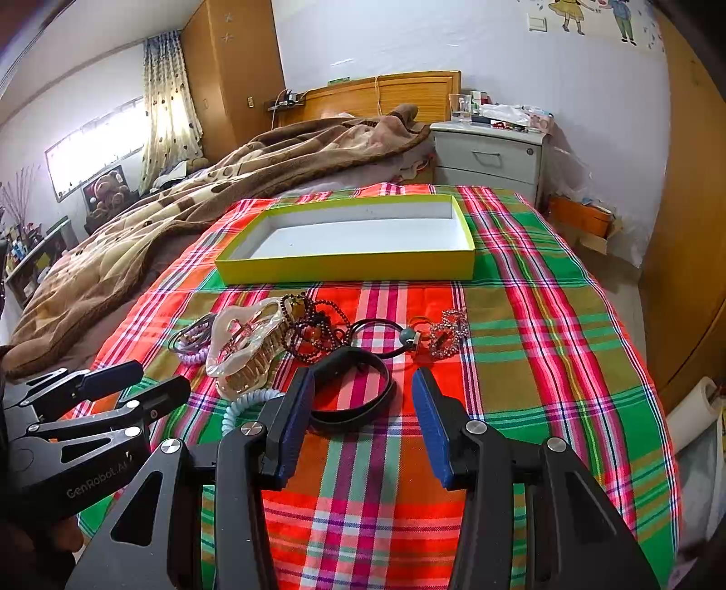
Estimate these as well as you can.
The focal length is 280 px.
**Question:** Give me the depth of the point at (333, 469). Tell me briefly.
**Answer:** The camera is 14.2 cm from the point at (333, 469).

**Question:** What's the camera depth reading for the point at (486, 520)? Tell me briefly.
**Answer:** Approximately 4.3 cm.

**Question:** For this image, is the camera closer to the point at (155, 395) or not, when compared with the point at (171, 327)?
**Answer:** yep

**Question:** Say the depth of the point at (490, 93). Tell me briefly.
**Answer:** 94.7 cm.

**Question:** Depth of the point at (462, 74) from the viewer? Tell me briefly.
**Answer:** Around 96.2 cm.

